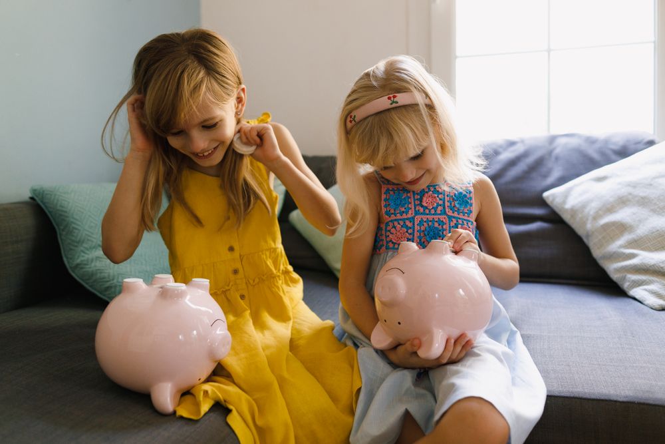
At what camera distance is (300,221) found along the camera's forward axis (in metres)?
2.02

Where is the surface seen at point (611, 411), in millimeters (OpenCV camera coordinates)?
(497, 336, 1054)

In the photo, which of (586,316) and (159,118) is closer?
(159,118)

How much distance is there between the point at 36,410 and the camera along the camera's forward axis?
3.08ft

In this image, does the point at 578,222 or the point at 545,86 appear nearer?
the point at 578,222

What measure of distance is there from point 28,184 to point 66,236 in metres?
0.33

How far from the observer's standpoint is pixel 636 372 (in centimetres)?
112

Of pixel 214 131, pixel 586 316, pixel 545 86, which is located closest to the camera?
pixel 214 131

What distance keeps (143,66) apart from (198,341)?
1.92 ft

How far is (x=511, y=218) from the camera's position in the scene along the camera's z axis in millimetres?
1903

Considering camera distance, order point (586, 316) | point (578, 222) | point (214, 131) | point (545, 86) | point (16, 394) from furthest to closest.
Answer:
1. point (545, 86)
2. point (578, 222)
3. point (586, 316)
4. point (214, 131)
5. point (16, 394)

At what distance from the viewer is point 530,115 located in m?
2.35

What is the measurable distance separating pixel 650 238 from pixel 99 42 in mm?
1879

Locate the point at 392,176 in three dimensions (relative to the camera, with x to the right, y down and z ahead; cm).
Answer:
(12, -9, 118)

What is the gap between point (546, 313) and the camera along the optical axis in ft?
4.84

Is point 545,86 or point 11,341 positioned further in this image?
point 545,86

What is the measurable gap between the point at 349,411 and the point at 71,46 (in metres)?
1.57

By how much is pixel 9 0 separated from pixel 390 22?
1360mm

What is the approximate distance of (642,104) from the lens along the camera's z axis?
2199mm

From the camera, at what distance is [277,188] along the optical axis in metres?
2.15

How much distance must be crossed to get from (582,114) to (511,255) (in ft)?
4.06

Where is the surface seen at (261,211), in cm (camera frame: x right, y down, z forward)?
(-16, -2, 135)

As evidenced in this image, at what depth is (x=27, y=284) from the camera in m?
1.55
